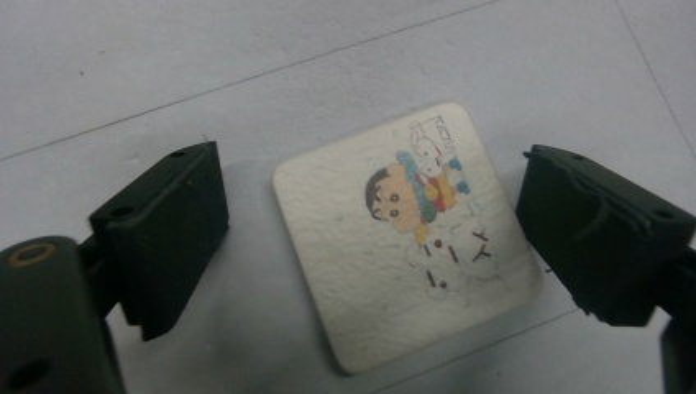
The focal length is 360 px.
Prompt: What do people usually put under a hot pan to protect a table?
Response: A trivet or heatproof mat

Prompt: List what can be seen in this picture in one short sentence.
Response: Two dark gripper jaws and a pale flat piece with a cartoon printed on it are in view, on a light surface with thin lines.

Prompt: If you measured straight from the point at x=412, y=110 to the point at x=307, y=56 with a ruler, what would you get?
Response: 3.4 cm

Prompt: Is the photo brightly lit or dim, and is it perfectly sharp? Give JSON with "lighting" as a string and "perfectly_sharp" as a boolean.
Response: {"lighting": "dim", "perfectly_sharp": false}

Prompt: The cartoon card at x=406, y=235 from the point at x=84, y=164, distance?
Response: 8.9 cm

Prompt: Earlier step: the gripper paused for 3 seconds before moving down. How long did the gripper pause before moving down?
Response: 3 seconds

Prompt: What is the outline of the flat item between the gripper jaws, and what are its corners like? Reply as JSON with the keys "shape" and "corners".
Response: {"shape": "square", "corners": "rounded"}

